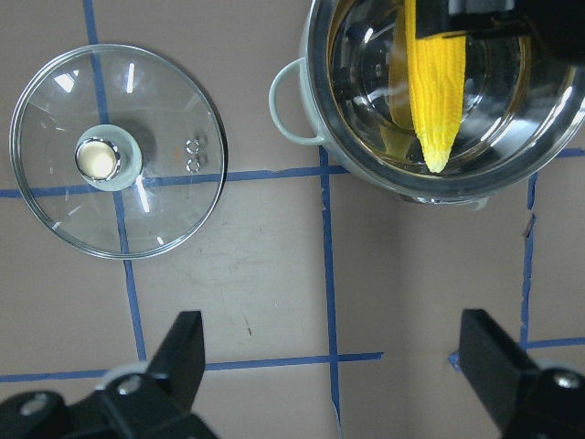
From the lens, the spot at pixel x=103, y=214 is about 49cm away.
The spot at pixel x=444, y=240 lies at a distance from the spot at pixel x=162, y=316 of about 35cm.
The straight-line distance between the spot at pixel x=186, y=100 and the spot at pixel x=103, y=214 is 16cm.
